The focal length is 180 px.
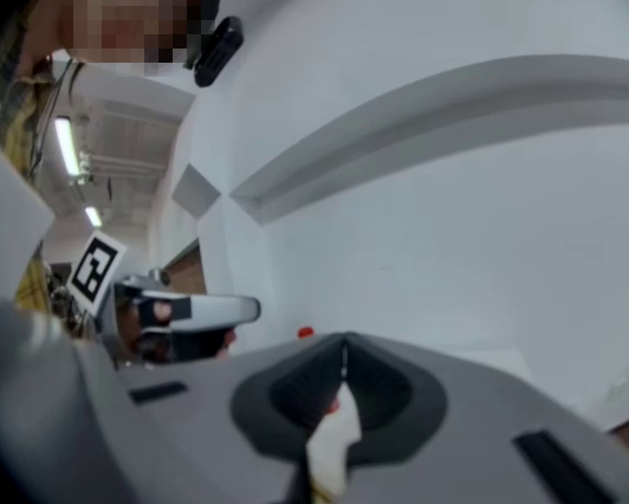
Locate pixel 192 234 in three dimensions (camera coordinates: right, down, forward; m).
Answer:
(-0.961, -0.128, 1.288)

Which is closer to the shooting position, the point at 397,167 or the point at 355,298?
the point at 397,167

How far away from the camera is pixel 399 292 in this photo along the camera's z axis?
50.7 centimetres

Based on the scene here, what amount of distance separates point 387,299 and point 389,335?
0.13 meters

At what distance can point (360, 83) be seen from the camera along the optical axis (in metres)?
0.35

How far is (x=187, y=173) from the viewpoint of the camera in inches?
28.19

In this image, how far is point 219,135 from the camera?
2.557ft

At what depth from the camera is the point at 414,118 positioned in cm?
41.2

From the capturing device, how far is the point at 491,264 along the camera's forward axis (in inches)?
13.20

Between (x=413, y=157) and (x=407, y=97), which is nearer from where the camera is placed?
(x=407, y=97)

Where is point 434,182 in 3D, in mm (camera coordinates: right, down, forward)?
(331, -196, 410)

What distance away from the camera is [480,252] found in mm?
352

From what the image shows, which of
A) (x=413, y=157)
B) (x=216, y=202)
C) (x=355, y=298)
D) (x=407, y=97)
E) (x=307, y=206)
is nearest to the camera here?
(x=407, y=97)

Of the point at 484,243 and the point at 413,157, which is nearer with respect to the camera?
the point at 484,243

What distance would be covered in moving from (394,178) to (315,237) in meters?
0.36

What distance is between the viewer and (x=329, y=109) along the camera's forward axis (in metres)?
0.42

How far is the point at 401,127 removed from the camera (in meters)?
0.44

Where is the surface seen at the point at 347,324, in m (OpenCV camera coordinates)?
(0.118, 0.276, 0.638)

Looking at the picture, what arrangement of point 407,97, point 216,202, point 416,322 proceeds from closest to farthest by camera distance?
1. point 407,97
2. point 416,322
3. point 216,202

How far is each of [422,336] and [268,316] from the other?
672 millimetres

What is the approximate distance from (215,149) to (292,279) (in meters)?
0.73

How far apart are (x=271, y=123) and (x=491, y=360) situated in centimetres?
101.8

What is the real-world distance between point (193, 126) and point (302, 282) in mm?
909
